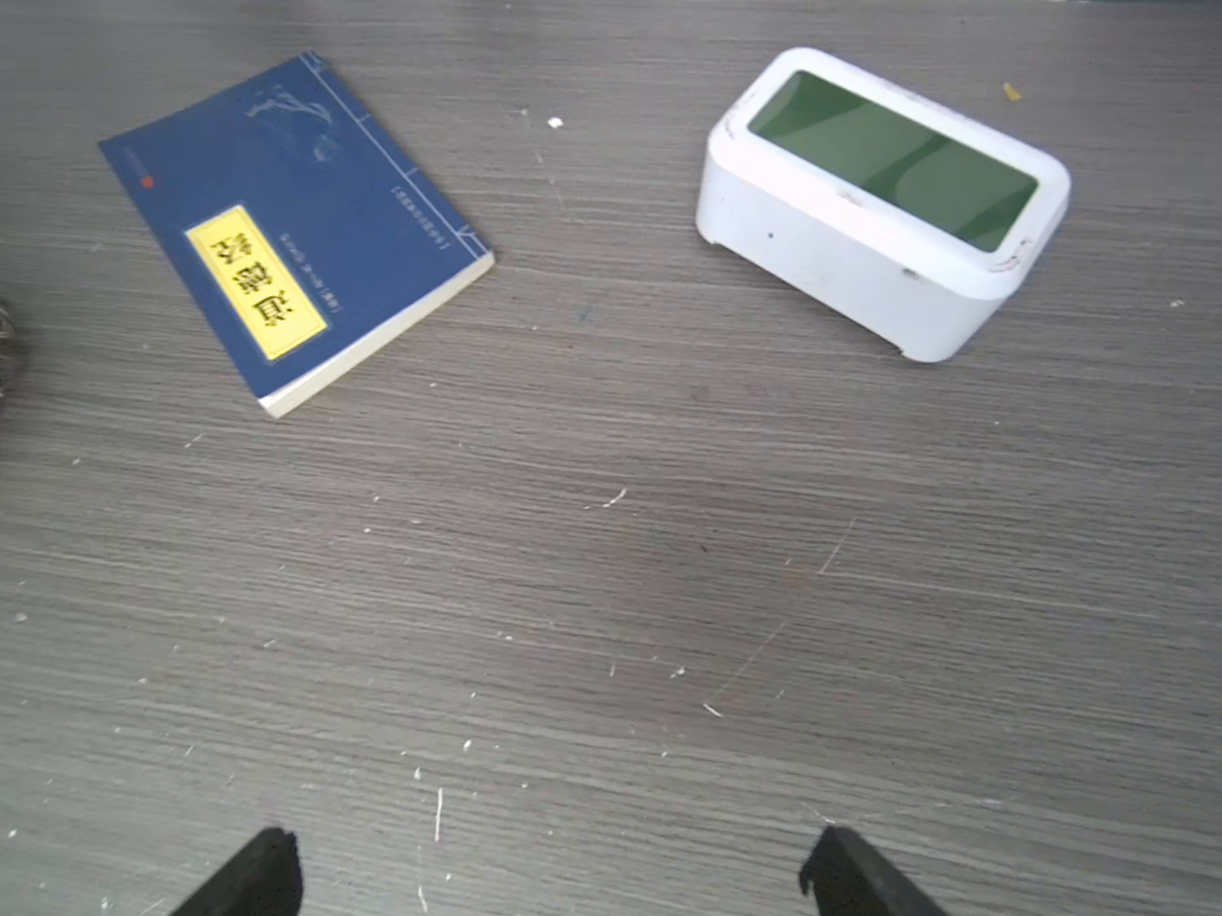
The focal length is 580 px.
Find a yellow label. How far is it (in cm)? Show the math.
Pixel: (281, 318)
Opposite edges: (228, 299), (283, 262)
Size in the image = √((283 − 228)² + (299 − 262)²) = 66 px
Real size ≈ 3.1 cm
Depth = focal length × real size ÷ size in the image = 580 × 3.1 ÷ 66 = 27.2 cm
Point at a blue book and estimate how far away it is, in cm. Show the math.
Pixel: (316, 243)
Opposite edges: (185, 283), (394, 142)
Size in the image = √((394 − 185)² + (283 − 142)²) = 252 px
Real size ≈ 12.7 cm
Depth = focal length × real size ÷ size in the image = 580 × 12.7 ÷ 252 = 29.2 cm
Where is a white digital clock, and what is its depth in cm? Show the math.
Pixel: (886, 203)
Opposite edges: (729, 111), (1021, 281)
Size in the image = √((1021 − 729)² + (281 − 111)²) = 338 px
Real size ≈ 13.3 cm
Depth = focal length × real size ÷ size in the image = 580 × 13.3 ÷ 338 = 22.8 cm
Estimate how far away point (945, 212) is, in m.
0.23
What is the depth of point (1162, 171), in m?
0.28
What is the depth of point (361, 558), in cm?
25.3
